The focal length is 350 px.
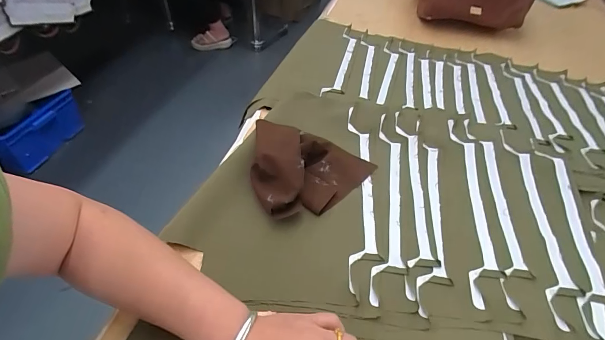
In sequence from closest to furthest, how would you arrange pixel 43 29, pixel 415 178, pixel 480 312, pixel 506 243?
pixel 480 312
pixel 506 243
pixel 415 178
pixel 43 29

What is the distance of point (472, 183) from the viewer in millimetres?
520

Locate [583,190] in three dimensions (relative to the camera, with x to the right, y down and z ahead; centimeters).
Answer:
(40.7, 3.0, 51.0)

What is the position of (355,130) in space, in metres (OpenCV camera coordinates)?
(0.086, -0.065, 0.578)

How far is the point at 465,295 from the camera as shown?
1.317ft

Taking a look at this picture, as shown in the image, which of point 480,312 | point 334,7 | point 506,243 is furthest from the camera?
point 334,7

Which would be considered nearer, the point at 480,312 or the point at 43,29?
the point at 480,312

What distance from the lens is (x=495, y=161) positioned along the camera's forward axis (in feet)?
1.759

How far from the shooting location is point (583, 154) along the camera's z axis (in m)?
0.563

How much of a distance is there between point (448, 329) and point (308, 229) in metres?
0.192

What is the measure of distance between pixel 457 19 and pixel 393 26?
0.497ft

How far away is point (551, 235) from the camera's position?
461 mm

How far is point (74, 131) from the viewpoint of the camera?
4.988 ft

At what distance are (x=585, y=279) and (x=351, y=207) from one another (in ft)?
0.945

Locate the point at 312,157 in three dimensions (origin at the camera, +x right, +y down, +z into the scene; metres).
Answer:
(0.014, -0.019, 0.515)

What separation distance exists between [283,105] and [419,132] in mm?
241

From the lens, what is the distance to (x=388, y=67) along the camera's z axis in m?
0.732

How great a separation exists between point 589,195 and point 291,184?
16.82 inches

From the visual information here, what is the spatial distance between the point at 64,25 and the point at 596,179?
1525 millimetres

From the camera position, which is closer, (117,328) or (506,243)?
(117,328)

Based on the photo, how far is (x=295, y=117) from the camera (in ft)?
2.129

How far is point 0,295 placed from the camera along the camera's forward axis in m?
0.326

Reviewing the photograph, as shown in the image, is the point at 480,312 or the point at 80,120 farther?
the point at 80,120
